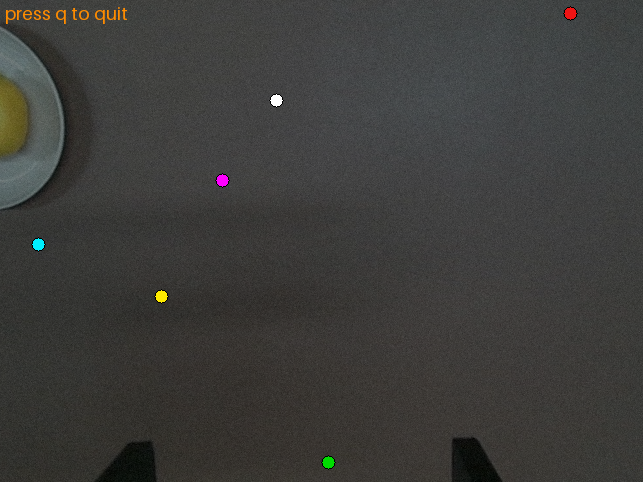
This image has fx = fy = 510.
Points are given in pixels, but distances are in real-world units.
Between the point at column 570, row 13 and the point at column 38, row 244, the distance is 630 mm.
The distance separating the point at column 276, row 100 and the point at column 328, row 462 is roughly 433 mm.
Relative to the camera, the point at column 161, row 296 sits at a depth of 590 mm.
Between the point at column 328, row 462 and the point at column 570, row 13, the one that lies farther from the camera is the point at column 328, row 462.
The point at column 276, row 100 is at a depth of 545 mm.
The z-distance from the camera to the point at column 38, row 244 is 588 mm.
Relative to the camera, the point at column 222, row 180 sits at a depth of 563 mm.
